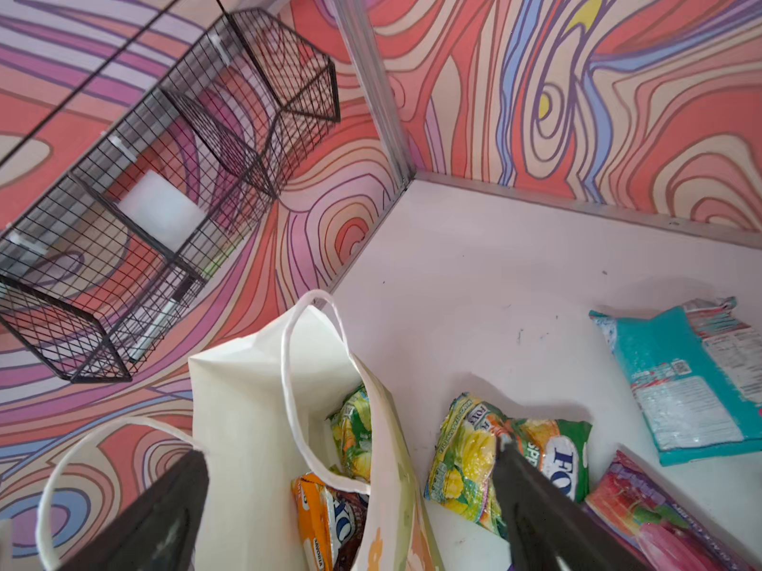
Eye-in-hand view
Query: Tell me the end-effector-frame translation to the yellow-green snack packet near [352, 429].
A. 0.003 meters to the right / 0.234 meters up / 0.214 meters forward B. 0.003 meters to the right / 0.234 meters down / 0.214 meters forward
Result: B. 0.003 meters to the right / 0.234 meters down / 0.214 meters forward
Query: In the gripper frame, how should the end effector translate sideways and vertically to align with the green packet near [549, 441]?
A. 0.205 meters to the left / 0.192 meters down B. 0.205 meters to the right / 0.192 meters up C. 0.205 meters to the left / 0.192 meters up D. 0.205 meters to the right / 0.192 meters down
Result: D. 0.205 meters to the right / 0.192 meters down
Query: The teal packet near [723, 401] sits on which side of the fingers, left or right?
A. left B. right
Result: B. right
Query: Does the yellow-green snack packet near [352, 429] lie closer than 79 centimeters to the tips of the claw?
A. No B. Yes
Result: B. Yes
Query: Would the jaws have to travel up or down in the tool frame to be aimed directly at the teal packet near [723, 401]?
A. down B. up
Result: A. down
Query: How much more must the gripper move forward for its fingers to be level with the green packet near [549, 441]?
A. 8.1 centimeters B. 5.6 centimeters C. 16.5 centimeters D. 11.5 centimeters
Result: C. 16.5 centimeters
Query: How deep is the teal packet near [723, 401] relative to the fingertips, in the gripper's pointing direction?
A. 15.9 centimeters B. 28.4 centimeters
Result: A. 15.9 centimeters
